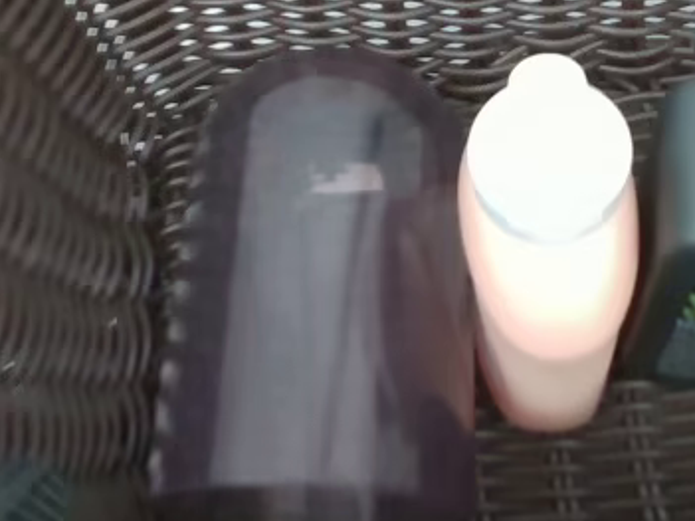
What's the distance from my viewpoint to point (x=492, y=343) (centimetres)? approximately 25.3 centimetres
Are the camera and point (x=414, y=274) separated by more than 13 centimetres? yep
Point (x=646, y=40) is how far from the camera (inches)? approximately 13.0 inches
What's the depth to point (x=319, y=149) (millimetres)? approximately 278 millimetres
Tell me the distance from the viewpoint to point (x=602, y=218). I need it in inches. approximately 8.1 inches
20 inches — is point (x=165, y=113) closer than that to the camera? yep
